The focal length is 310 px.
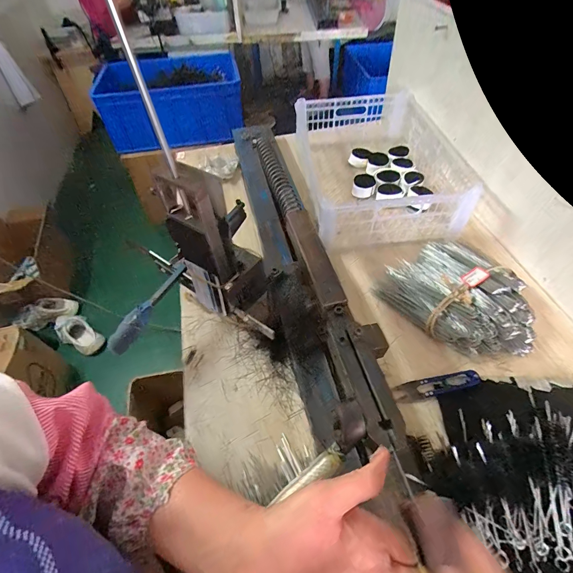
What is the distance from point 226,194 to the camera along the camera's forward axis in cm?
71.6

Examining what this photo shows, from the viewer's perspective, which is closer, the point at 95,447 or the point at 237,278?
the point at 95,447

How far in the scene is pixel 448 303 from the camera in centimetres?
46.5

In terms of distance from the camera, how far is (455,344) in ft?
1.469

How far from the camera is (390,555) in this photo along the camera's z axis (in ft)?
0.705

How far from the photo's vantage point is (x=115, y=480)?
260mm

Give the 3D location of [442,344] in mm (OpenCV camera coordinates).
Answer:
(232, 86, 467)

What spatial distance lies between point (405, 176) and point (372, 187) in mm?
78

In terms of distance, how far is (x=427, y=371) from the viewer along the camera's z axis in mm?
443

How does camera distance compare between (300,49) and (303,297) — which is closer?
(303,297)

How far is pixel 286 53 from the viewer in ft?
6.551

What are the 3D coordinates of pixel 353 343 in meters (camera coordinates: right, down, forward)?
(0.065, 0.056, 0.307)

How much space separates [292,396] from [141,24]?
50.35 inches

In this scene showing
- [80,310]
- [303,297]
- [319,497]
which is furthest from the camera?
[80,310]

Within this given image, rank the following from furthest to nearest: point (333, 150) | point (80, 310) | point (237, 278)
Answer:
point (80, 310), point (333, 150), point (237, 278)

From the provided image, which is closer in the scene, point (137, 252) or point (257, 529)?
point (257, 529)

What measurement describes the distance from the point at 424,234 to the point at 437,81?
0.312m

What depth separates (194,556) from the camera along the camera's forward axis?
22.9 cm

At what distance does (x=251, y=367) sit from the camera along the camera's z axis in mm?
465

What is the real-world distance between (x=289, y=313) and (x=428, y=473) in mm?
263

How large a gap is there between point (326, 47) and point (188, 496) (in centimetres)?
198.7

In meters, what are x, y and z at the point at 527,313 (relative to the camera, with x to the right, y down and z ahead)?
(0.351, 0.039, 0.456)

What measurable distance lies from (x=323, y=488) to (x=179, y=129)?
4.245 ft
